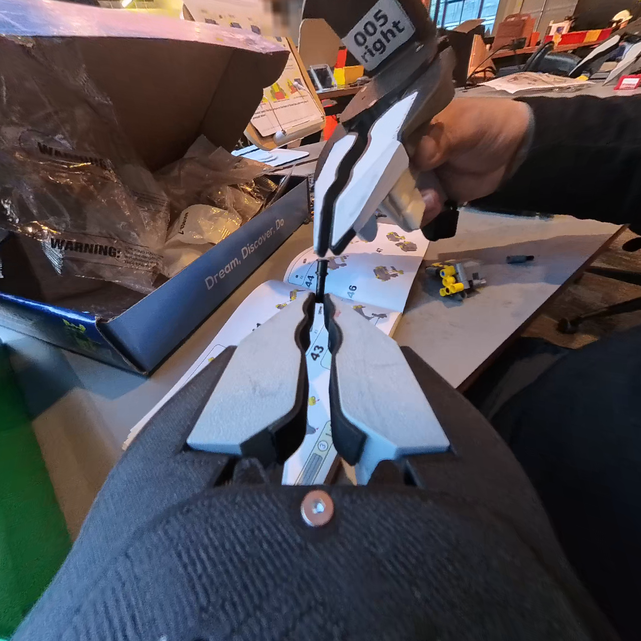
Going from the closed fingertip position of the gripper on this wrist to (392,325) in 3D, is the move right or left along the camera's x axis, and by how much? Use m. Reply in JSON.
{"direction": "right", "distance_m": 0.056}

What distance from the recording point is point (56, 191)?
0.166m

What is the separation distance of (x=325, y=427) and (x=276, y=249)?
0.248 metres

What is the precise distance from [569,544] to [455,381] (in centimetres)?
9.1

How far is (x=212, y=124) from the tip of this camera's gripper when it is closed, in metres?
0.363

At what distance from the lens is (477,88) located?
80.2 cm

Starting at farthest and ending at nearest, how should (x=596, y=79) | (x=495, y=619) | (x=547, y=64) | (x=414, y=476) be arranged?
(x=547, y=64) → (x=596, y=79) → (x=414, y=476) → (x=495, y=619)

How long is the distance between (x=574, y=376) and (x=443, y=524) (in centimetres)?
20.3

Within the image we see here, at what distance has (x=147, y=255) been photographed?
8.00 inches

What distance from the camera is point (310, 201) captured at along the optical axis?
0.404 meters

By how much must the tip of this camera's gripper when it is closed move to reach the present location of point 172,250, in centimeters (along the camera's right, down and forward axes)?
(-14.5, -5.3, 11.2)

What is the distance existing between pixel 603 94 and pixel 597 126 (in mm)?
672

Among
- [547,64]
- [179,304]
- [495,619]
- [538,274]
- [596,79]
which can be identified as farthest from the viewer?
[547,64]

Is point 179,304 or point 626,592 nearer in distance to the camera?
point 626,592

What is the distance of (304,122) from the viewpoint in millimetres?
601

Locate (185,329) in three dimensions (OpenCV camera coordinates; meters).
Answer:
(-0.116, 0.008, 0.231)

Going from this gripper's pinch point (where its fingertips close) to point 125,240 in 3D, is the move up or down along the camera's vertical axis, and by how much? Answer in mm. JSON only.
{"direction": "up", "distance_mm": 42}

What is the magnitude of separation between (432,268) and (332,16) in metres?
0.198

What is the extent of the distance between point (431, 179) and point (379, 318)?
4.65 inches

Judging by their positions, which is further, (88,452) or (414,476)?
(88,452)

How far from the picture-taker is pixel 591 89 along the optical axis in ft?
2.108

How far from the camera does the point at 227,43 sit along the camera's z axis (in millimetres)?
224

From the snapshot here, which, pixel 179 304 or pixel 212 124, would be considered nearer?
pixel 179 304

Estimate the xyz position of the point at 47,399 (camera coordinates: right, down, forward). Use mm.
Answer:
(-204, 59, 201)

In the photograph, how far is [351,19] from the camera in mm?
171

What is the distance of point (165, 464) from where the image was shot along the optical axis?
0.060m

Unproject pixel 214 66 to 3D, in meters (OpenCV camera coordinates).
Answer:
(-0.119, -0.285, 0.302)
